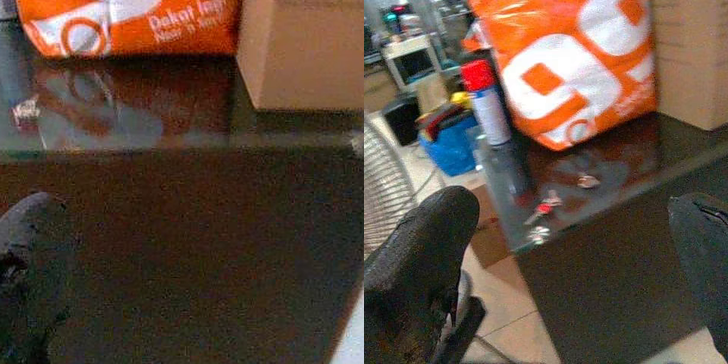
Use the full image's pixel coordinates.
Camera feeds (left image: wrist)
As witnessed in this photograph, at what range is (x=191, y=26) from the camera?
59.8 cm

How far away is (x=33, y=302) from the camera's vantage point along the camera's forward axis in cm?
7.7

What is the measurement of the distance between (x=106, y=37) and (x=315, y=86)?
0.260 metres

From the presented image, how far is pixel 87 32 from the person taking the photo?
1.967ft

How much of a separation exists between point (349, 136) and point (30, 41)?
1.457 feet

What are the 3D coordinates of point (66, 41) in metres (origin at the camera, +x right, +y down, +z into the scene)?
(-0.143, -0.174, 0.609)

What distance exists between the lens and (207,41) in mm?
616

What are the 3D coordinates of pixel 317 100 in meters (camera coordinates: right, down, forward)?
(0.150, -0.090, 0.536)

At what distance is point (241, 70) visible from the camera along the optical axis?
607 mm

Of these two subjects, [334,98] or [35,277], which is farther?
[334,98]

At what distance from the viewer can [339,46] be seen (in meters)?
0.493

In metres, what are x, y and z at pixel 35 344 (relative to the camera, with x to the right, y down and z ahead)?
(-0.023, 0.026, 0.077)

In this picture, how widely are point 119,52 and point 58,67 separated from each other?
7.8cm

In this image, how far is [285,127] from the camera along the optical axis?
51.4 cm

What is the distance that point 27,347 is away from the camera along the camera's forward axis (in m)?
0.075

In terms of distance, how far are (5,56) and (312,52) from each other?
39.0cm

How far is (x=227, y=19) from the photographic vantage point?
0.603 m

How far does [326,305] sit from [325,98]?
0.298 metres
